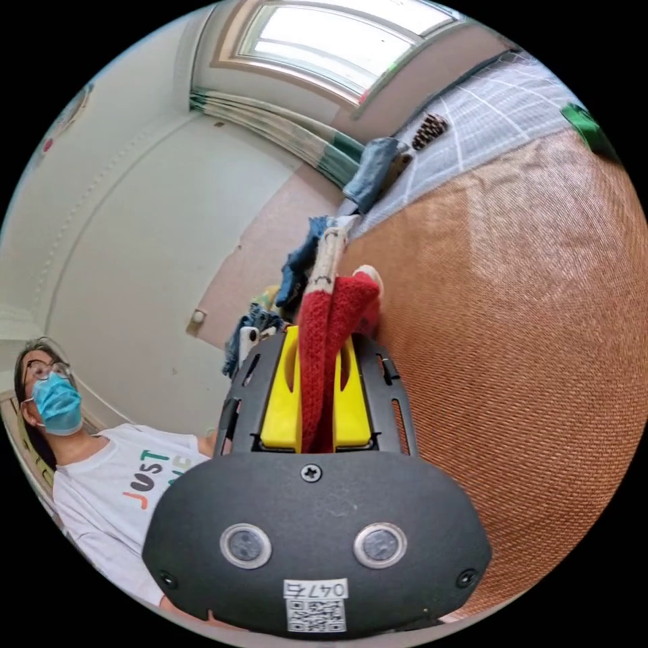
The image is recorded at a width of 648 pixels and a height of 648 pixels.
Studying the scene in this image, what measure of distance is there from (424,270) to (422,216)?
0.676 feet

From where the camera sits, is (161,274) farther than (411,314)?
Yes

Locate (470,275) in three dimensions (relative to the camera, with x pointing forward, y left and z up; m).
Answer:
(0.249, -0.237, 0.089)

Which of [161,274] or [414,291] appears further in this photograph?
[161,274]

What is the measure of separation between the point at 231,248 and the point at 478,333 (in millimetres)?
1846

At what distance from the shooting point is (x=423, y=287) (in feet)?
1.108

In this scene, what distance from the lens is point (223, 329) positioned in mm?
1521

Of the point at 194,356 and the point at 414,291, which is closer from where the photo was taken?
the point at 414,291

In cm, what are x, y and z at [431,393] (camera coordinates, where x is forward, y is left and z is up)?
(23.5, -15.0, -8.8)

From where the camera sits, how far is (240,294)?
5.119 feet

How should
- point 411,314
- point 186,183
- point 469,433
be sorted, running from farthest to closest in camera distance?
1. point 186,183
2. point 411,314
3. point 469,433

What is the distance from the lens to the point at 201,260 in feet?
4.702

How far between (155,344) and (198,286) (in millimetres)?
658

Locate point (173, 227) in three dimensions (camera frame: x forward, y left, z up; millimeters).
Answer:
(1305, 1431, 969)

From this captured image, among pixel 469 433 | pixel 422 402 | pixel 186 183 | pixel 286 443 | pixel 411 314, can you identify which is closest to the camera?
pixel 286 443

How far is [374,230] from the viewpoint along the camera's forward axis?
652mm

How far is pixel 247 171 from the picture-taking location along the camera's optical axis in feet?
4.947

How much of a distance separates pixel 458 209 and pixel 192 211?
6.843 feet

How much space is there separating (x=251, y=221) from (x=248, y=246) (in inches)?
10.55

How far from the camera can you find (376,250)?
577 mm

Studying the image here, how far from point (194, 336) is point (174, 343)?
20.9cm

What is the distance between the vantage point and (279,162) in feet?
5.304

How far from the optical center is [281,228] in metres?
1.658
